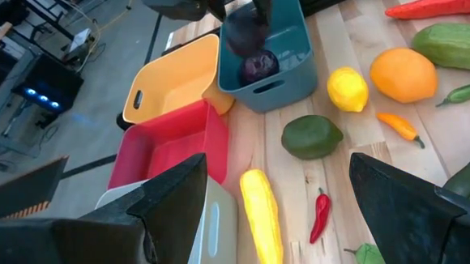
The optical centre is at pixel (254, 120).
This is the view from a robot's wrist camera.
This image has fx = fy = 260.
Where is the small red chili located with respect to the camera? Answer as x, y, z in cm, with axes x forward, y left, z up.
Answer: (29.3, -7.5, -10.4)
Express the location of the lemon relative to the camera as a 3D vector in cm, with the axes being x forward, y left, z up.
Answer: (32.8, -11.7, 4.1)
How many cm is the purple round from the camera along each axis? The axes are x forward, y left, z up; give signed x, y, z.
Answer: (41.7, -0.7, 8.7)
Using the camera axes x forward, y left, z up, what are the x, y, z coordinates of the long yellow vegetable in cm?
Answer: (30.1, -0.9, -10.8)
